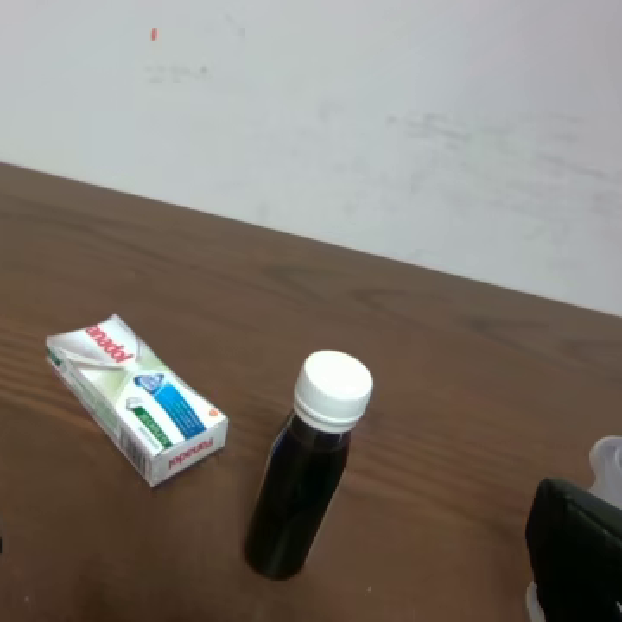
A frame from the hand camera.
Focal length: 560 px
Query: Tell me how far into the scene the smooth white Panadol packet sits, measured from the camera. Give it in cm.
Result: 29.5 cm
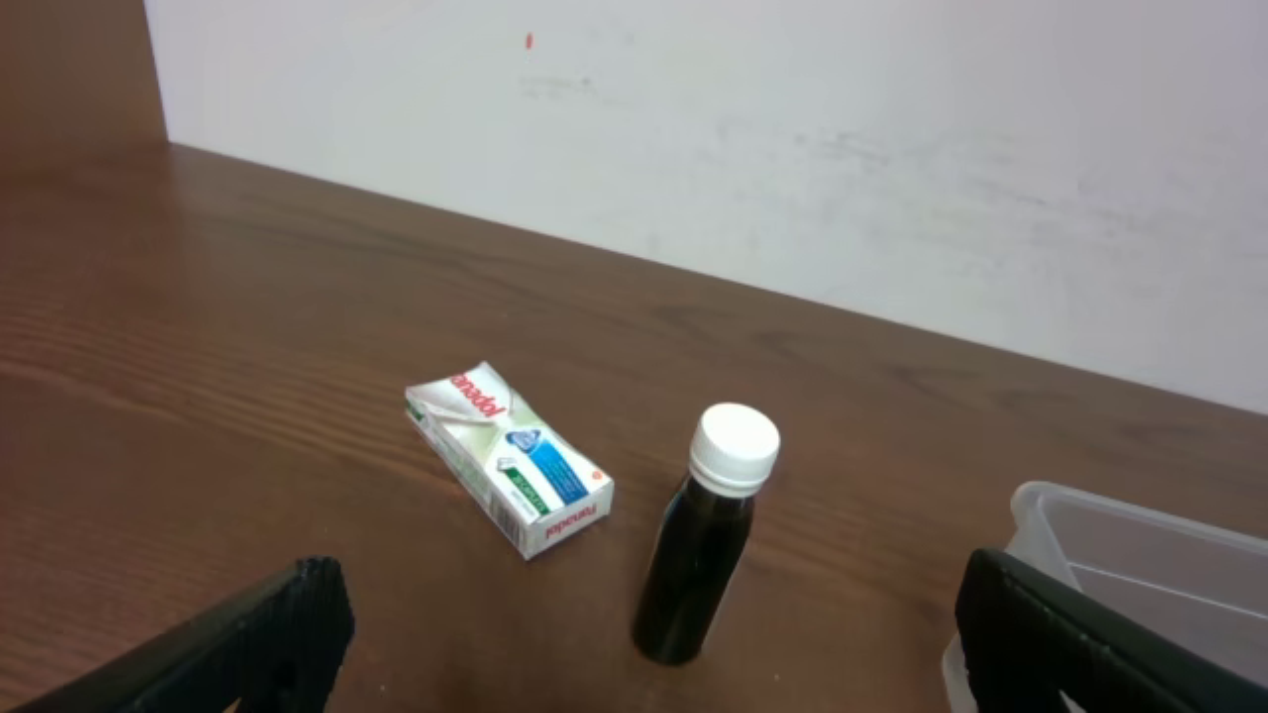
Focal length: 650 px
Query: Tell me how far into the scene the smooth white Panadol packet sits, measured from the camera. Give it in cm.
Result: 29.5 cm
